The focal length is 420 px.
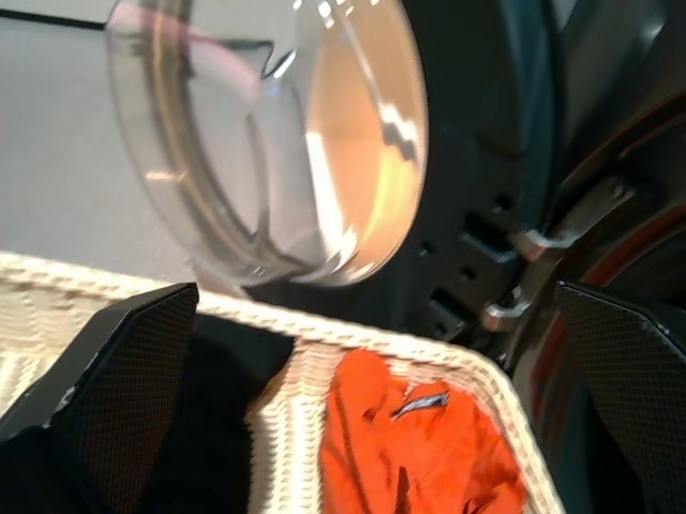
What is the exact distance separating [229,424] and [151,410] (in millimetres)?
174

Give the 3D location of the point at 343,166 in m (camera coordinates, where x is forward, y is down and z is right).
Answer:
(0.277, -0.059, 0.002)

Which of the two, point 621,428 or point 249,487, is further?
point 249,487

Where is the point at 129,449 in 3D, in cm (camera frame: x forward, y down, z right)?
(7.1, 3.3, -3.6)

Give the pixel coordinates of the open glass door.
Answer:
[289, 149]

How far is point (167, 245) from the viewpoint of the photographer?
0.836m

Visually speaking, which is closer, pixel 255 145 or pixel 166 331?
pixel 166 331

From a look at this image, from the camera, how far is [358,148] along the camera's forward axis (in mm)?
264

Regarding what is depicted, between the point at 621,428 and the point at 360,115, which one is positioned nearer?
the point at 621,428

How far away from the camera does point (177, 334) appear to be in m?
0.091

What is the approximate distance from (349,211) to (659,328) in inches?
9.02

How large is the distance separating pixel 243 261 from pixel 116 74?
18.4cm

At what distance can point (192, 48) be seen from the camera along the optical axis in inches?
13.20

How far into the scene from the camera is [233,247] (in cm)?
39.3

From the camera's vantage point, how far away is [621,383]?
8.0 centimetres

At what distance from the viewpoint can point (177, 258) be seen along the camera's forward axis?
0.815 m

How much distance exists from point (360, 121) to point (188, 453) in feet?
0.692

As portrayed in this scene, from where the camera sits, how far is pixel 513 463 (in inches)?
9.86
